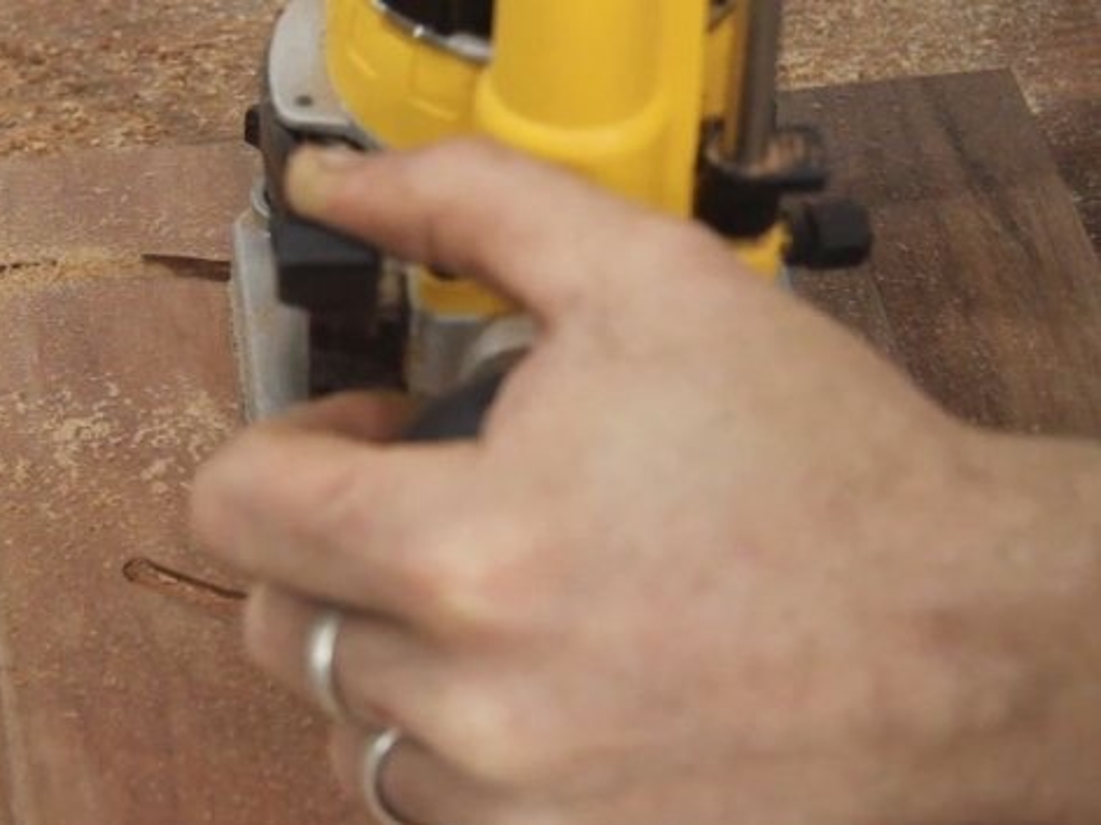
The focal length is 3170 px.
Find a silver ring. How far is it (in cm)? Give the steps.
Position in the image: (325, 663)
Endpoints: (323, 611), (334, 721)
Size in the image = sqrt((334 - 323)^2 + (721 - 611)^2) = 111 px
Physical size: about 1.9 cm
Depth = focal length * physical size / size in the image = 3170 * 1.9 / 111 = 54.3 cm
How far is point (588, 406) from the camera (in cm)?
51.6
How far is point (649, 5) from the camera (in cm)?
55.6
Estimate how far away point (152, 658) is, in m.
0.70
